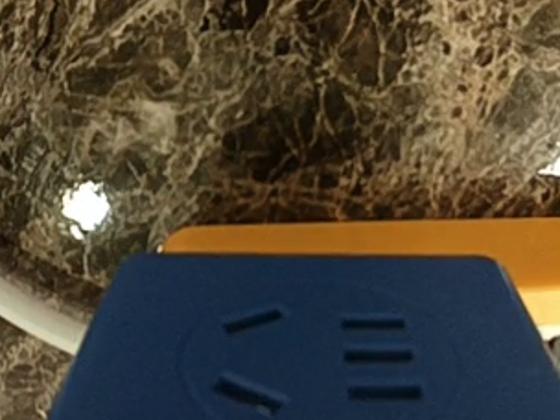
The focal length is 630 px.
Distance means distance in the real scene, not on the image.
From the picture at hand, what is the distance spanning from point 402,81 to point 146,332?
7.0cm

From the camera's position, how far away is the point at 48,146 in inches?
4.78

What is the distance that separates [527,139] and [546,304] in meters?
0.037

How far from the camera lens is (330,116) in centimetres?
11.8

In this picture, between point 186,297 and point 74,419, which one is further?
point 186,297

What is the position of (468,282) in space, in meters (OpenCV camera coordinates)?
(0.025, 0.010, 0.082)

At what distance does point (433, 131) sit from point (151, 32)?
0.185ft

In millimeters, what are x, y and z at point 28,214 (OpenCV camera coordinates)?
(-53, 1, 127)

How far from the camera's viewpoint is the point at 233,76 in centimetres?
11.6

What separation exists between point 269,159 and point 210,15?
0.030 metres

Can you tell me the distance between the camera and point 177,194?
124mm

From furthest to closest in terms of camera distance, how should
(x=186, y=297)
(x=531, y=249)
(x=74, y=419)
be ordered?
(x=531, y=249), (x=186, y=297), (x=74, y=419)

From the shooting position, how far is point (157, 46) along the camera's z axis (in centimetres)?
11.4

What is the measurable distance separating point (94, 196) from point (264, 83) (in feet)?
0.135

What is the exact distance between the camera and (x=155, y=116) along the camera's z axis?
0.119m

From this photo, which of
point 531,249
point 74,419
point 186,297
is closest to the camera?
point 74,419

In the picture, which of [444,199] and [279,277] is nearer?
[279,277]

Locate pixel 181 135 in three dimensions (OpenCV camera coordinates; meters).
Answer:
(-0.019, -0.014, 0.120)

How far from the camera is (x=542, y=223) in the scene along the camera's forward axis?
11.7cm

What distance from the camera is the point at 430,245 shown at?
110 millimetres

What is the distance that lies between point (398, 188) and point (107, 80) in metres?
0.060

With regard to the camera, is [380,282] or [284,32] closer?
[380,282]

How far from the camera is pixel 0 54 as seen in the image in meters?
0.115
